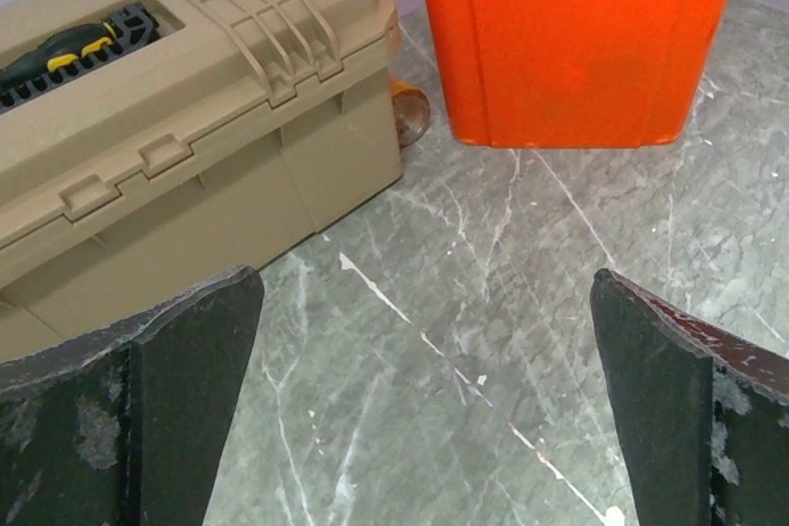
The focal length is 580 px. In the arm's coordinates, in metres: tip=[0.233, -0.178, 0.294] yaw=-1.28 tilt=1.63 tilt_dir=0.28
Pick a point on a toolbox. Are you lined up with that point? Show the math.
Toolbox: pixel (125, 142)
Where the gripper would land if lowered vertically: below the image
Error right in the image ≈ -0.202 m
Error up in the image ≈ 0.179 m
Image right, in the arm's axes = (cos(yaw), sin(yaw)) = (cos(-1.28), sin(-1.28)) = (0.287, -0.958)
Image up, in the arm's axes = (-sin(yaw), cos(yaw)) = (0.958, 0.287)
Move = error right × image right + error up × image up = -0.202 × (0.287, -0.958) + 0.179 × (0.958, 0.287) = (0.114, 0.245) m
Target = tip + move = (0.233, -0.178) + (0.114, 0.245) = (0.347, 0.067) m
Length of the move = √(0.114² + 0.245²) = 0.270 m
Lined up (within 0.02 m)? 0.270 ≥ 0.02, so no
